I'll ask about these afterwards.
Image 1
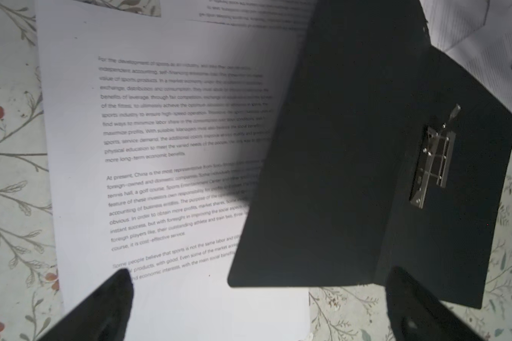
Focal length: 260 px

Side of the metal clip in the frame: right.
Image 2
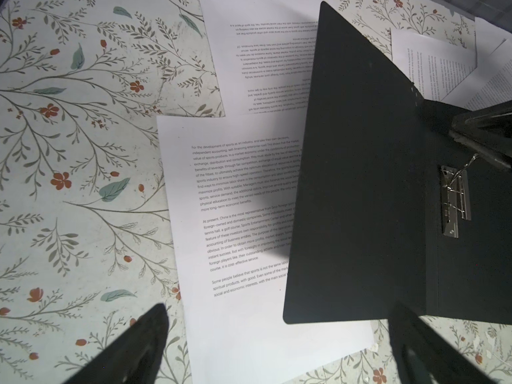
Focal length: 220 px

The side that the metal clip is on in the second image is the right.
